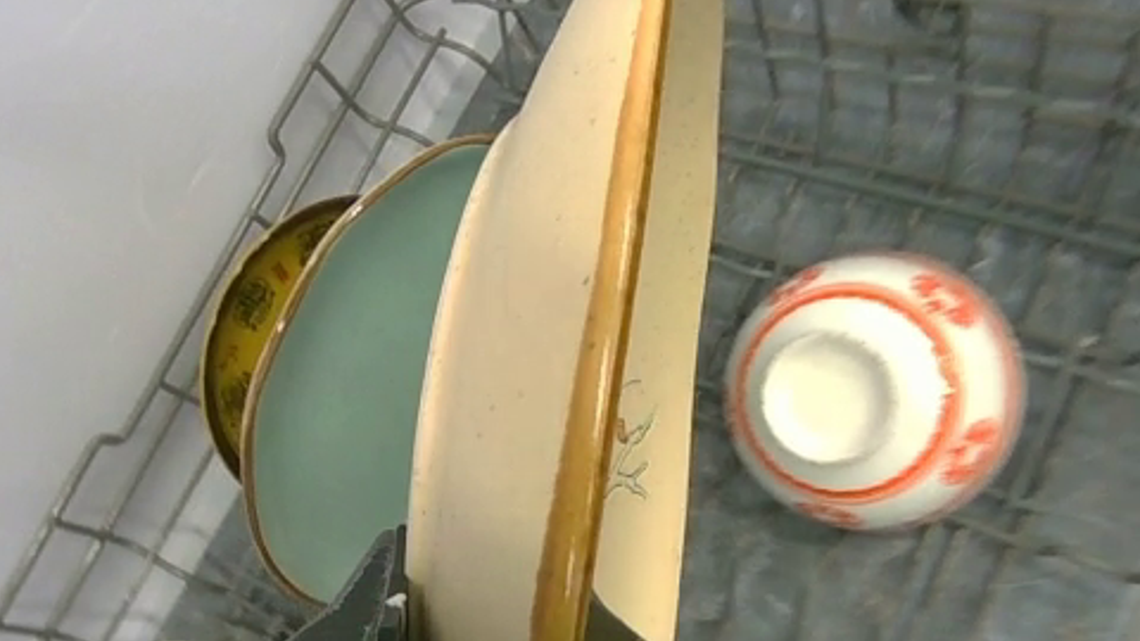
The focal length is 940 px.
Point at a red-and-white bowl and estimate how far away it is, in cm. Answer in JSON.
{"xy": [875, 385], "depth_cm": 33.4}
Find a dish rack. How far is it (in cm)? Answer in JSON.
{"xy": [1031, 146], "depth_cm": 41.2}
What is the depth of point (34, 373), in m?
0.438
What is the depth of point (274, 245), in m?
0.396
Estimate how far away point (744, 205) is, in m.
0.460
